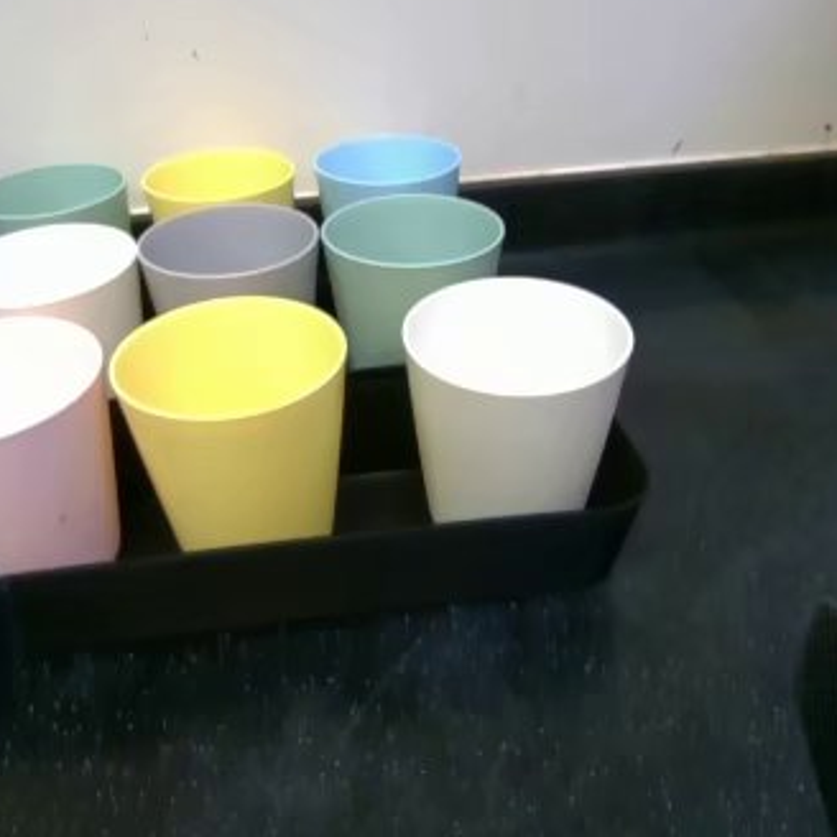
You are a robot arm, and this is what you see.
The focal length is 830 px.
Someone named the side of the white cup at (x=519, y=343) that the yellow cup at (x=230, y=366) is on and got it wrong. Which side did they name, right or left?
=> right
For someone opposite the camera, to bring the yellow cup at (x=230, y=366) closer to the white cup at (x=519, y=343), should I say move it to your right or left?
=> left
